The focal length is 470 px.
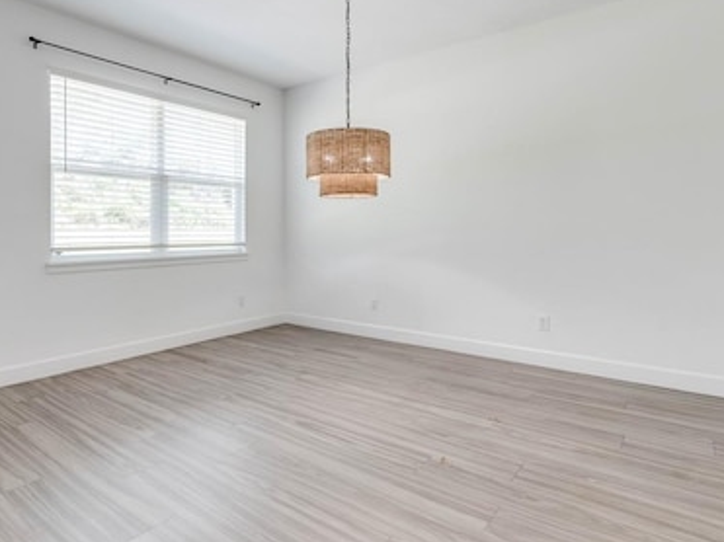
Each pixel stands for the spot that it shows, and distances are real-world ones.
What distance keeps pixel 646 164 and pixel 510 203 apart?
979mm

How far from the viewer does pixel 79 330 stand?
3.59 metres

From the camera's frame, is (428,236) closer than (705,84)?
No

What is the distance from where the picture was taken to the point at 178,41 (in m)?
3.84

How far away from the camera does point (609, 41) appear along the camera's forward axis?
350 centimetres

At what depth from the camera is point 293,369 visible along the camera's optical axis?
3.77 m

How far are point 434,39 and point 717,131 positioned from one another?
2185mm

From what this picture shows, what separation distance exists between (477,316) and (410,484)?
2.29 m

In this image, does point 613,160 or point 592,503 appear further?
point 613,160

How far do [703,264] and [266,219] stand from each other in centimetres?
393

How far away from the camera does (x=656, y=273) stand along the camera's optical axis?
3.50 metres

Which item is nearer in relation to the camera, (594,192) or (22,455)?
(22,455)

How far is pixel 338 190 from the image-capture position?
3.10 meters

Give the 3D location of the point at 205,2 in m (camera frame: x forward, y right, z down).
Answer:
(3.18, -1.16, -1.98)

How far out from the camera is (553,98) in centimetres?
375

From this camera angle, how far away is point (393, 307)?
4728 millimetres

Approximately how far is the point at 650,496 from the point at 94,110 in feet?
14.1

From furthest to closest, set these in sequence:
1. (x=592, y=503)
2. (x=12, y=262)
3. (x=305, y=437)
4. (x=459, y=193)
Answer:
(x=459, y=193) → (x=12, y=262) → (x=305, y=437) → (x=592, y=503)

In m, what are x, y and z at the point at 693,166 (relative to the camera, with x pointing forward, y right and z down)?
(3.34, 2.24, -0.74)

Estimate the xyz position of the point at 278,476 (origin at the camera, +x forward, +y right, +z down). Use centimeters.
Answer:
(217, -39, 91)

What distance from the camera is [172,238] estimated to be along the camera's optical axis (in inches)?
169

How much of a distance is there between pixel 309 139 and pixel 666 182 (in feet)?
8.29

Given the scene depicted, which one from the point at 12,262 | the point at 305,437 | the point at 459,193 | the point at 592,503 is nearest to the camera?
the point at 592,503
